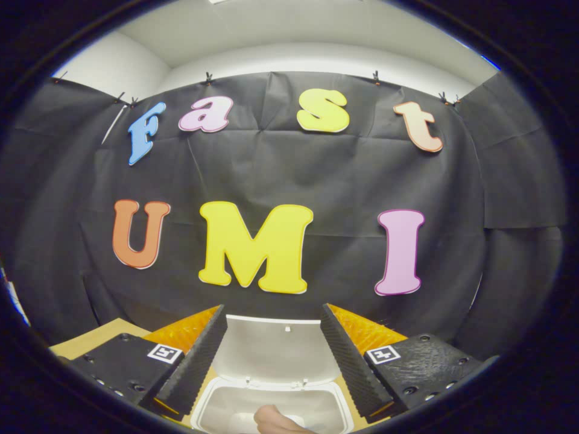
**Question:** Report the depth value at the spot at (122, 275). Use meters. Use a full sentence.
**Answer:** The spot at (122, 275) lies at roughly 0.532 m from the camera.

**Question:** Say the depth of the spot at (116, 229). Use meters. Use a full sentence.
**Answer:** The z-distance from the camera to the spot at (116, 229) is 0.558 m.

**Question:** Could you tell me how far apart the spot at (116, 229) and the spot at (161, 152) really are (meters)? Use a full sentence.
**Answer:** Between the spot at (116, 229) and the spot at (161, 152), the distance is 0.416 m.

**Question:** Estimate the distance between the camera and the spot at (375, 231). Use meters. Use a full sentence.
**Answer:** From the look of it, the spot at (375, 231) is 0.541 m from the camera.

